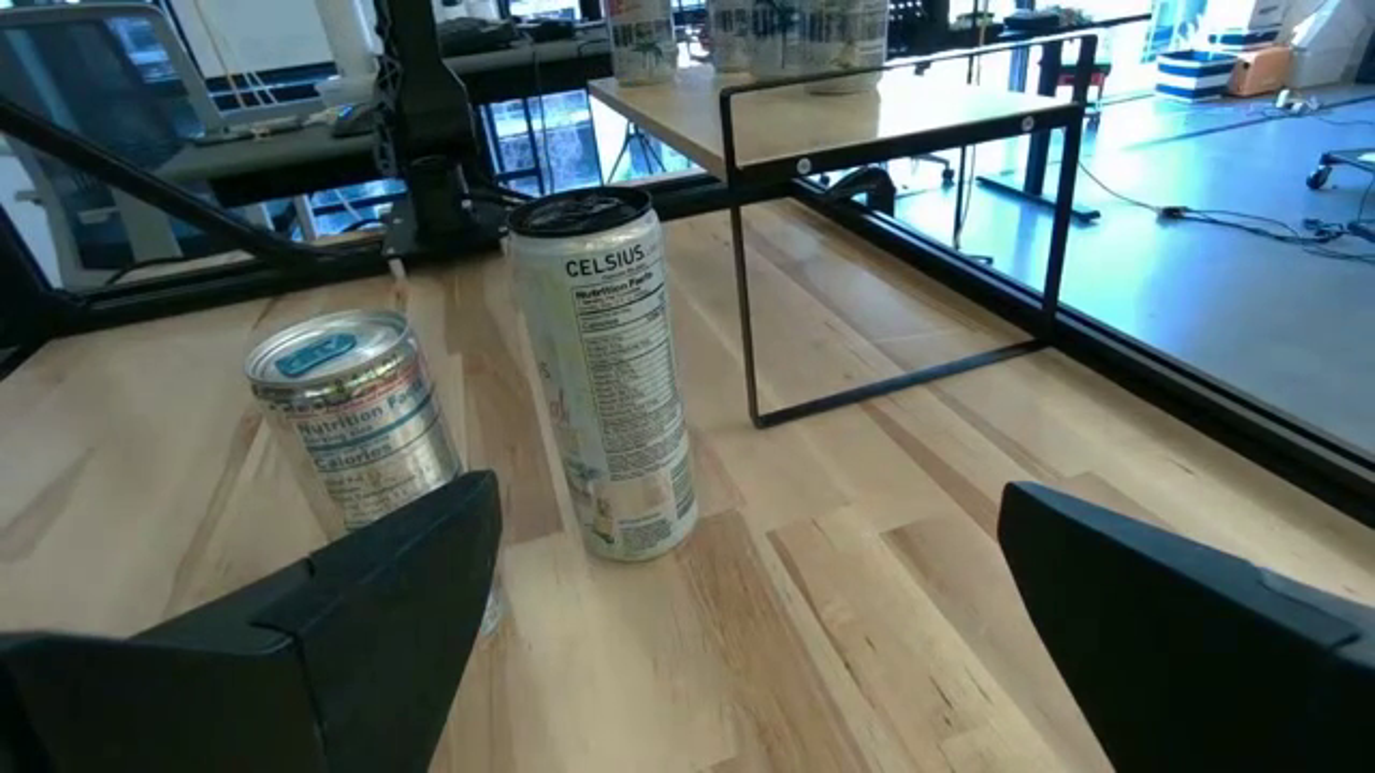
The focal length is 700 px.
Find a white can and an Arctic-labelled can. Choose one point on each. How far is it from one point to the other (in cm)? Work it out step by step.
White can: pixel (652, 46), depth ≈ 58.0 cm
Arctic-labelled can: pixel (585, 243), depth ≈ 23.8 cm
Offset in the image plane ≈ 23.8 cm
Depth offset = 58.0 − 23.8 = 34.2 cm
Total distance = √(offset in the image plane² + depth offset²) = √(23.8² + 34.2²) = 41.7 cm
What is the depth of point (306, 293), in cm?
66.3
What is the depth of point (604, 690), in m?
0.261
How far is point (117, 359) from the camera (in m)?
0.572
